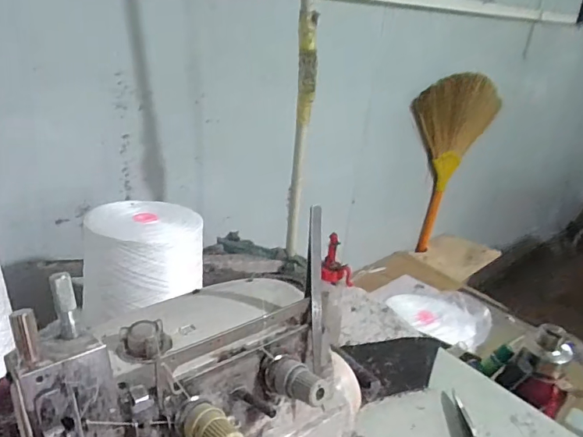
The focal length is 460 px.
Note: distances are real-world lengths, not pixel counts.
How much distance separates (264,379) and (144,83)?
0.530m

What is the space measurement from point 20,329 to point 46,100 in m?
0.479

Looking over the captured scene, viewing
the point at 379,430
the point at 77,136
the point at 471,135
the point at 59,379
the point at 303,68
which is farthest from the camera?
the point at 471,135

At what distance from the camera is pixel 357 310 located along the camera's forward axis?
26.20 inches

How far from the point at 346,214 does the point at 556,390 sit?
0.625 m

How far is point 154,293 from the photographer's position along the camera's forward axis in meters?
0.482

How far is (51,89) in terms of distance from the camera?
1.968ft

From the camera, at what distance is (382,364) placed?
0.564 metres

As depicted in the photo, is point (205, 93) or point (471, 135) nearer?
point (205, 93)

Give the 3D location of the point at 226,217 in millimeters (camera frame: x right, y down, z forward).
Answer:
(-129, -2, 901)

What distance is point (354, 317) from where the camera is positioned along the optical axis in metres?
0.654

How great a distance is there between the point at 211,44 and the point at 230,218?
329 millimetres

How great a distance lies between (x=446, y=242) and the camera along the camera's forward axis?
1474 mm

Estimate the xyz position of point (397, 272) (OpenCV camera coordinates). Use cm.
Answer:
(31.0, 16.0, 137.4)

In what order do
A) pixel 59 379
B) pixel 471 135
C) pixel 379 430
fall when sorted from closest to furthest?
pixel 59 379, pixel 379 430, pixel 471 135

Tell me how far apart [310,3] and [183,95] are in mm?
279

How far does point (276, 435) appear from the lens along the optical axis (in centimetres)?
32.3

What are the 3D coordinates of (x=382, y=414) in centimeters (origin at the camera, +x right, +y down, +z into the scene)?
(10.2, 22.2, 52.8)

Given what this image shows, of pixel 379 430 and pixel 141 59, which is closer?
pixel 379 430

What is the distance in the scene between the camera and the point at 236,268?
2.261ft

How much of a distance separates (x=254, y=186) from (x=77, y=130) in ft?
1.124

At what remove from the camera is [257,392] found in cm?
29.9
